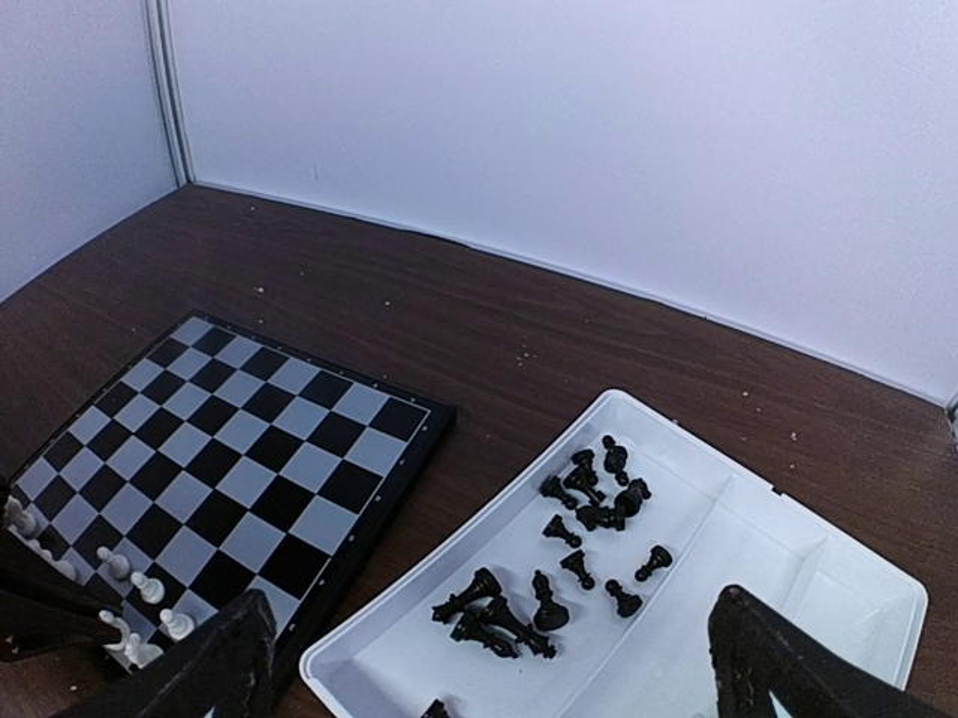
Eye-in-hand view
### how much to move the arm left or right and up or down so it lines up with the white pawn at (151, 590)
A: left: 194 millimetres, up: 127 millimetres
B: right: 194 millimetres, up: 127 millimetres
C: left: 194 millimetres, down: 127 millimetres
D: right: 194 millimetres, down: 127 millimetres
C

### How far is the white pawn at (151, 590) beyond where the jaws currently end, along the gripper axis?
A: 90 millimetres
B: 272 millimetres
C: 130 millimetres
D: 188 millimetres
A

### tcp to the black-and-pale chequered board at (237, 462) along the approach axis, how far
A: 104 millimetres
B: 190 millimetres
B

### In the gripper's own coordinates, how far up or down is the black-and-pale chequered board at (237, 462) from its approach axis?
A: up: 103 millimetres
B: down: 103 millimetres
B

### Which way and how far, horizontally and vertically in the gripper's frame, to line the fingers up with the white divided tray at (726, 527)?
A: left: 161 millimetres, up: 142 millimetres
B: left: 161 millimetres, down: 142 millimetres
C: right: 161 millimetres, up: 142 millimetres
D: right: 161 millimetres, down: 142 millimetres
D

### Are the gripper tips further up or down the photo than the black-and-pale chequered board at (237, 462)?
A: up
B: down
B

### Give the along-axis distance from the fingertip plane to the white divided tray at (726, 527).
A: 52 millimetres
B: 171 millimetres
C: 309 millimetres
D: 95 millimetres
B

